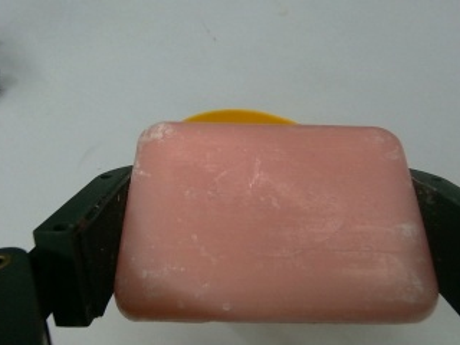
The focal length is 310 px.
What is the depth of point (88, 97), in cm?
27.0
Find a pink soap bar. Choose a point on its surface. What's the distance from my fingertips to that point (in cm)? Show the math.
Where the fingertips would meet: at (264, 190), depth ≈ 11.2 cm
Pink soap bar: at (272, 236), depth ≈ 7.2 cm
Forward = object depth - fingertip depth = 7.2 - 11.2 = -4.0 cm
Right of the fingertips ≈ -0.1 cm
Down from the fingertips ≈ 0.8 cm
Straight-line distance = √(forward² + right² + down²) = √((-4.0)² + (-0.1)² + 0.8²) = 4.1 cm
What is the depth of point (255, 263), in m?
0.070
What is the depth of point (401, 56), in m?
0.256
